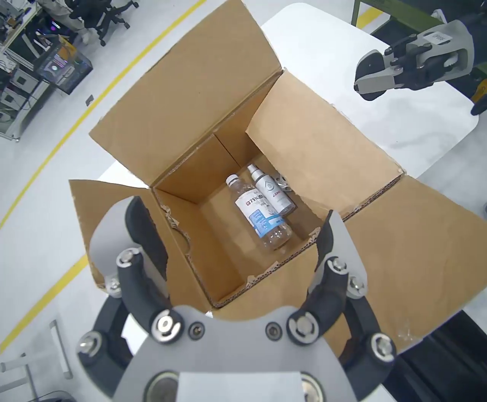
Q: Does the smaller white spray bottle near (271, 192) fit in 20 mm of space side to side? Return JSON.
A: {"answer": false}
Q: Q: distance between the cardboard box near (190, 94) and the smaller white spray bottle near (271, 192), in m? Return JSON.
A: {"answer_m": 0.23}
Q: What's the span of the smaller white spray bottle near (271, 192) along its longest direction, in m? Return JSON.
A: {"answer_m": 0.14}
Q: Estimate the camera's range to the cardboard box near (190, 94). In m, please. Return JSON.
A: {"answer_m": 0.29}
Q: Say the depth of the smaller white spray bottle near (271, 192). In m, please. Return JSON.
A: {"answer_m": 0.37}
